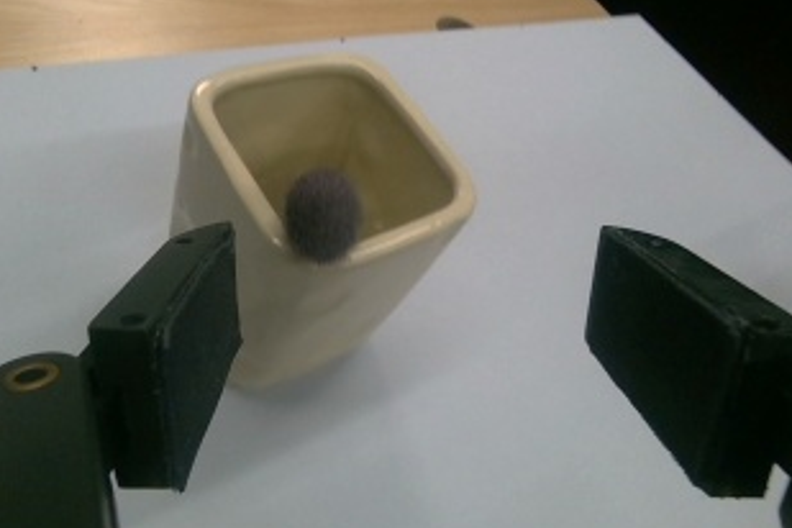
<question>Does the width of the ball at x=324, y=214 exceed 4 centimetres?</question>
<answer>no</answer>
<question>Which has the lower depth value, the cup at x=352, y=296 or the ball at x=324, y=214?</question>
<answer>ball</answer>
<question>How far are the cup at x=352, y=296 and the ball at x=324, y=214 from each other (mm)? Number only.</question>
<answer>59</answer>
